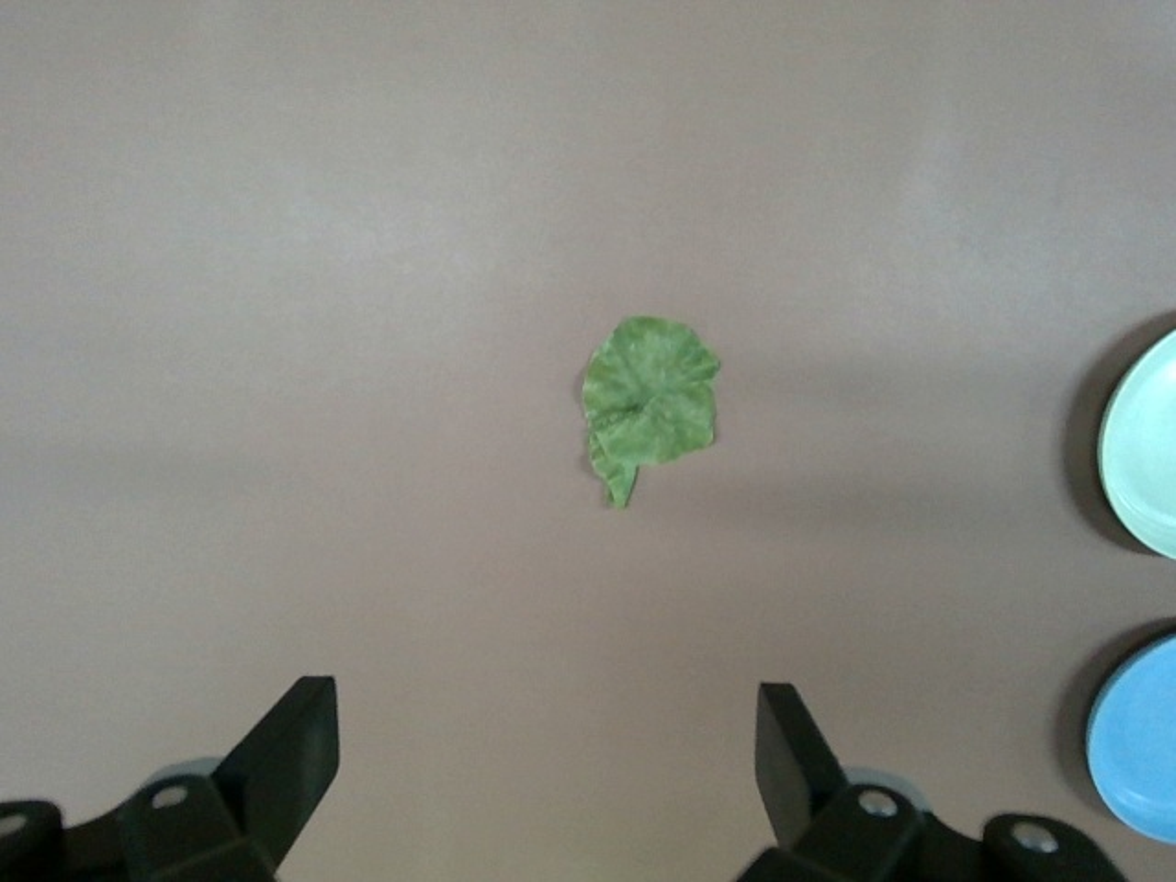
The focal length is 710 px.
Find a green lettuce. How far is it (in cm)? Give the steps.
Pixel: (651, 375)
Opposite edges: (588, 439), (710, 351)
Size in the image = √((710 - 588)² + (439 - 351)²) = 150 px
Physical size ≈ 11.4 cm
Depth = focal length × physical size / size in the image = 710 × 11.4 / 150 = 54.0 cm
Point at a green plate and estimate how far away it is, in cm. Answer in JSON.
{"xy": [1136, 445], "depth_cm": 53.8}
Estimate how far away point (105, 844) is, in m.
0.101
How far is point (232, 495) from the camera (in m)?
0.562
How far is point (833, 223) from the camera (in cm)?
52.0
